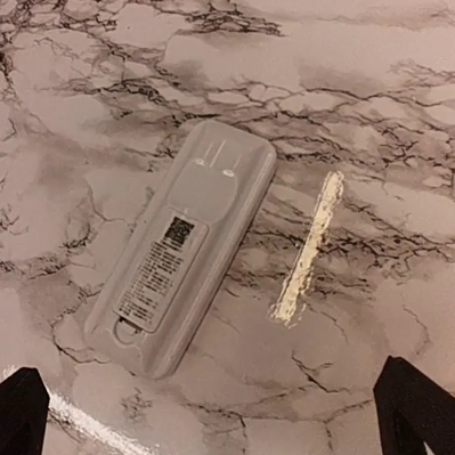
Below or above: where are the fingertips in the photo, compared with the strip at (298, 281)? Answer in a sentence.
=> In the photo, the fingertips are below the strip at (298, 281).
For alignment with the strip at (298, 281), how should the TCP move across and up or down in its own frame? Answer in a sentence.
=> Go 4.4 cm right and 3.4 cm down.
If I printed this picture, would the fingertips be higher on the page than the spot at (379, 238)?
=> No.
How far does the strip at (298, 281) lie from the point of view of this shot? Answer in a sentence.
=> It's 18.6 cm away.
